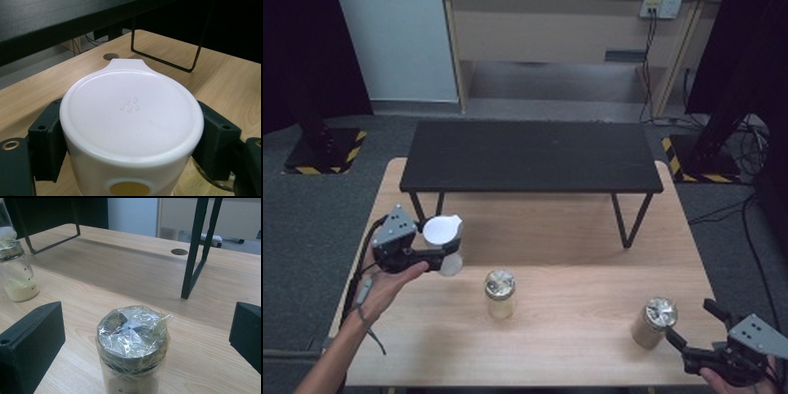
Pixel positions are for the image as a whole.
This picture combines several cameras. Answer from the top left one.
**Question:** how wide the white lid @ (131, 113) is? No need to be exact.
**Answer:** 6 cm.

